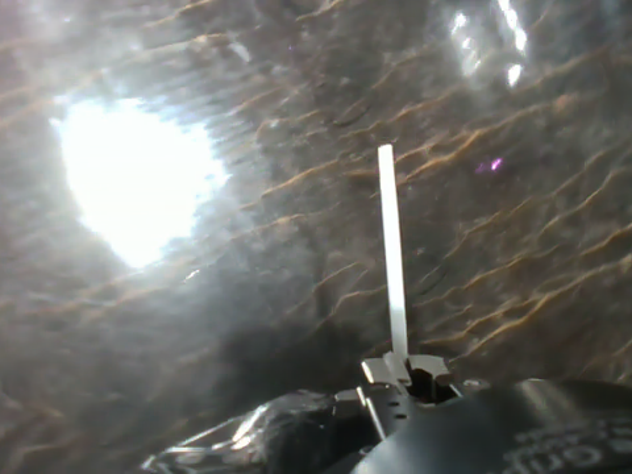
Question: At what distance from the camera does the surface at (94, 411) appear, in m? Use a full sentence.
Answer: The depth of the surface at (94, 411) is 0.427 metres.

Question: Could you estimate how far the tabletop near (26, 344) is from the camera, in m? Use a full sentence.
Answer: The tabletop near (26, 344) lies at roughly 0.418 metres from the camera.

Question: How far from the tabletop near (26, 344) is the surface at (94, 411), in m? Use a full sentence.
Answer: A string stretched from the surface at (94, 411) to the tabletop near (26, 344) would measure 0.067 metres.

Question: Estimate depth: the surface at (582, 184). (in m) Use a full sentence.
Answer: The estimated depth of the surface at (582, 184) from the camera is 0.509 metres.

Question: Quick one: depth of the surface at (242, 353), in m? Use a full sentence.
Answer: From where the picture was taken, the surface at (242, 353) is about 0.449 metres away.

